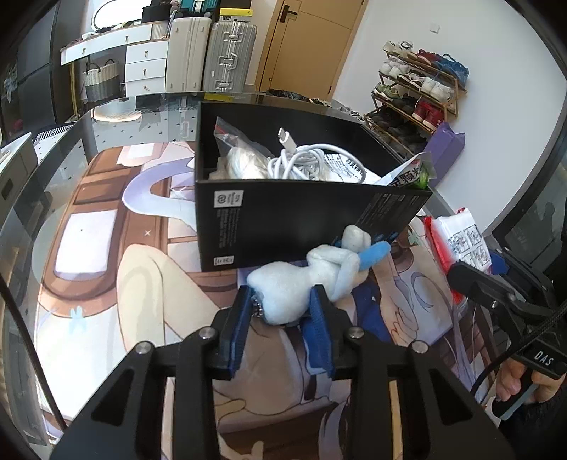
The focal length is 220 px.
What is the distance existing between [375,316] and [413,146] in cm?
150.3

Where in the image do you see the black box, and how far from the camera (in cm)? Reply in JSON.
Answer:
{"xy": [284, 219], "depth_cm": 11.8}

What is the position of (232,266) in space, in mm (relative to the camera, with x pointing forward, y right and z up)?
(142, -33, -21)

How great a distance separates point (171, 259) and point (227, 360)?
3.79 inches

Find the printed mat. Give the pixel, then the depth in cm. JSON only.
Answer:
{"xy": [142, 282], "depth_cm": 12.0}

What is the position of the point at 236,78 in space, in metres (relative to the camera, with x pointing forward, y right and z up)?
(1.363, -0.355, 1.236)

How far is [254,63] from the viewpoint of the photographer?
1.651 m

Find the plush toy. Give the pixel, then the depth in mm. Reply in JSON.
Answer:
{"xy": [301, 288], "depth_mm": 119}

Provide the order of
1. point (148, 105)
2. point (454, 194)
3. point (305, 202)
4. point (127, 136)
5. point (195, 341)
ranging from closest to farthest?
point (195, 341) < point (305, 202) < point (127, 136) < point (148, 105) < point (454, 194)

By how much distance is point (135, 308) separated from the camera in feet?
0.354

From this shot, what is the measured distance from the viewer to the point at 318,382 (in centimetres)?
10.9

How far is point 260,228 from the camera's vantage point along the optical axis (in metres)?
0.118

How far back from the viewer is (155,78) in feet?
3.699

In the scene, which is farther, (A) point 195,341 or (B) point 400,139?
(B) point 400,139

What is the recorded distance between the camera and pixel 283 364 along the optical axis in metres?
0.113

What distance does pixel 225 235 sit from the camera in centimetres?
11.4

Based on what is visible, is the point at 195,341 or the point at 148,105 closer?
the point at 195,341

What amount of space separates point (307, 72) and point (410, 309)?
250.6 centimetres

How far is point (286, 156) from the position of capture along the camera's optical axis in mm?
119

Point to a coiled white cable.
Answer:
[304,162]

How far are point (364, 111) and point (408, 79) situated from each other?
824 mm
